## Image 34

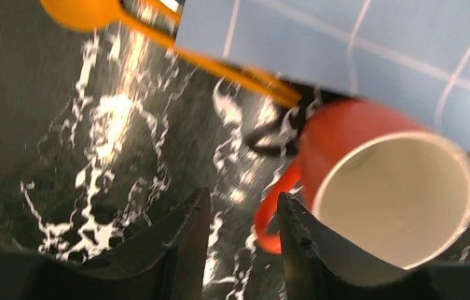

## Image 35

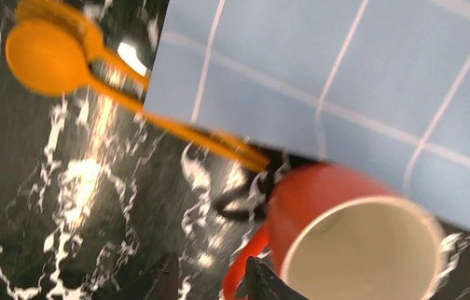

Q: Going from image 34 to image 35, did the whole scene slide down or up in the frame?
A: down
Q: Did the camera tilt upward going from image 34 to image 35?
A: yes
